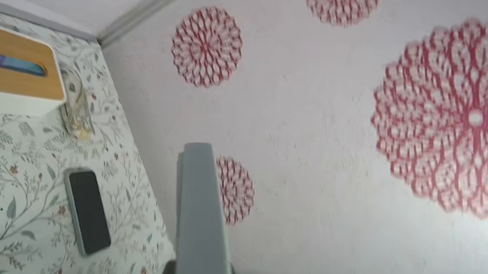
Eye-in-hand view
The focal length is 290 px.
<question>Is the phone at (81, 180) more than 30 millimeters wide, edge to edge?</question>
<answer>yes</answer>
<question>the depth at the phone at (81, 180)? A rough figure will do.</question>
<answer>22 inches</answer>
